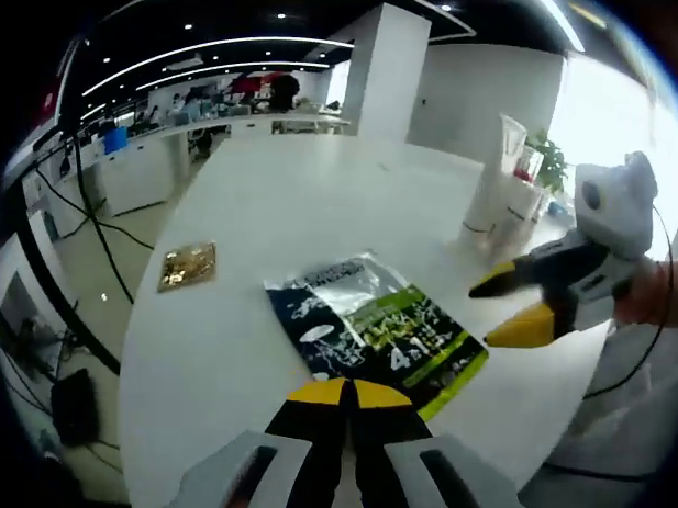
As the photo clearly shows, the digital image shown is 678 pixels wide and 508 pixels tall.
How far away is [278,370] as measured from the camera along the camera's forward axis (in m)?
0.132

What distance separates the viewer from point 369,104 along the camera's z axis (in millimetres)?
2261

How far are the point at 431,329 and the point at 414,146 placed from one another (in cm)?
116.6

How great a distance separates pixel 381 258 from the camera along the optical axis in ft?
0.784

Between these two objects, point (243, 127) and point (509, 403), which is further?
point (243, 127)

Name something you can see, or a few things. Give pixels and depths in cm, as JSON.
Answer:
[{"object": "small gold sachet", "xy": [188, 266], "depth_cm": 20.1}, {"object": "white table", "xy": [306, 196], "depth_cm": 35.2}]

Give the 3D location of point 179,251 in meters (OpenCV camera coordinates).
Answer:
(-0.179, -0.006, 0.217)

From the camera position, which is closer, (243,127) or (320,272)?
(320,272)

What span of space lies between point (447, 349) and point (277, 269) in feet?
0.531

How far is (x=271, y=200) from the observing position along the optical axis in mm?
332

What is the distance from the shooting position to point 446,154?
43.66 inches

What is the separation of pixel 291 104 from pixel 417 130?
7.053 ft

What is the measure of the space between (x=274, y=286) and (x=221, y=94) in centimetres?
486.6

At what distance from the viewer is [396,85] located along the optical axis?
2.143m

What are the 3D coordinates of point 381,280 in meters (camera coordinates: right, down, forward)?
(0.039, 0.024, 0.209)

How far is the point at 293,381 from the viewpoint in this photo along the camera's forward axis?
0.128m

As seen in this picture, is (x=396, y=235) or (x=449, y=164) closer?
(x=396, y=235)

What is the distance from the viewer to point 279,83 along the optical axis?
10.260ft
